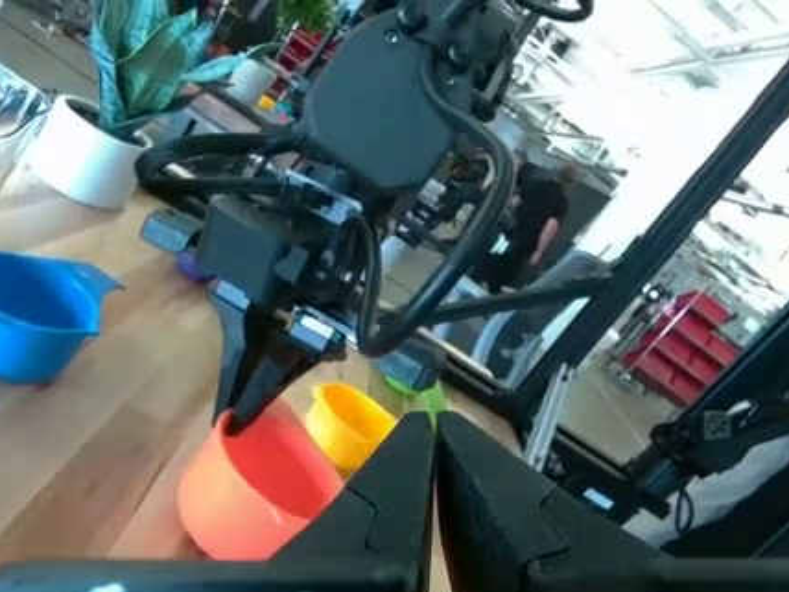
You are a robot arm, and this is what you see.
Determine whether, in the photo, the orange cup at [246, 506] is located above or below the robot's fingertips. Below.
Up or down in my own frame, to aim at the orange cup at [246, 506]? Down.
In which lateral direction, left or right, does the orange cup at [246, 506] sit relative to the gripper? Left.
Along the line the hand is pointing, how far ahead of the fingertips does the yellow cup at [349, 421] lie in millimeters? 346 mm.
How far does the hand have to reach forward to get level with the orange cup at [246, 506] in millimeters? 145 mm.
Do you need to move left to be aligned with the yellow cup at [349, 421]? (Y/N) Y.
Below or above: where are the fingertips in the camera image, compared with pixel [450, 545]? Above.
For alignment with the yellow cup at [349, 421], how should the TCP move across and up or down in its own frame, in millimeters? 40 mm left and 179 mm down.
